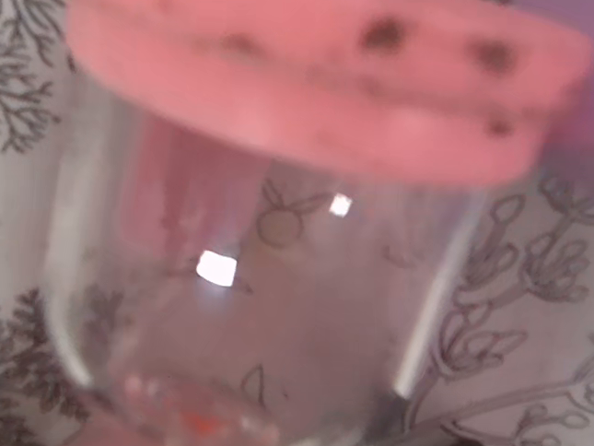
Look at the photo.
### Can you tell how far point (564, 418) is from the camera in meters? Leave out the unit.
0.108

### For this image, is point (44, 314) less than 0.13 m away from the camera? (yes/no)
yes

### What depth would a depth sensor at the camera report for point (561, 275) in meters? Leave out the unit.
0.097

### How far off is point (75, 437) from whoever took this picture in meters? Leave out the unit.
0.097

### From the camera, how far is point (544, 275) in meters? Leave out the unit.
0.096

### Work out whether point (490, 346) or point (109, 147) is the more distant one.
point (490, 346)

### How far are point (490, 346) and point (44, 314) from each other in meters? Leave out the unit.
0.066

